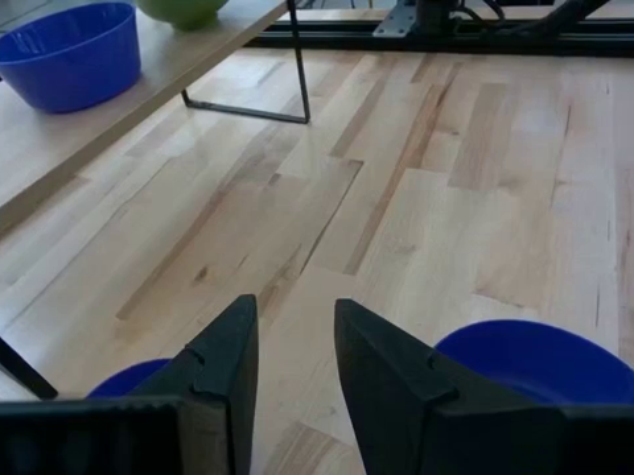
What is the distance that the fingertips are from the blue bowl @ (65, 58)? approximately 267 millimetres
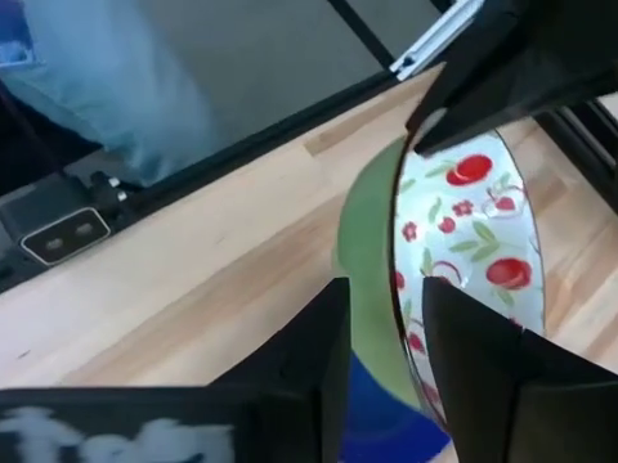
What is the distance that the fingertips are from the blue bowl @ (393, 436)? approximately 223 millimetres
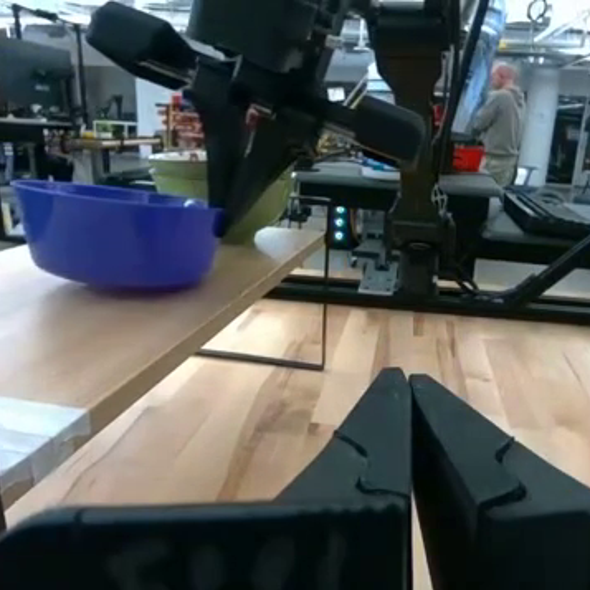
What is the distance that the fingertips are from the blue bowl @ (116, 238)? approximately 205 millimetres
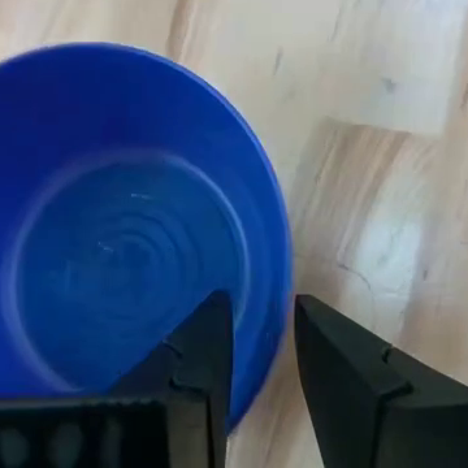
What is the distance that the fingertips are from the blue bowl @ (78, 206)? approximately 84 millimetres
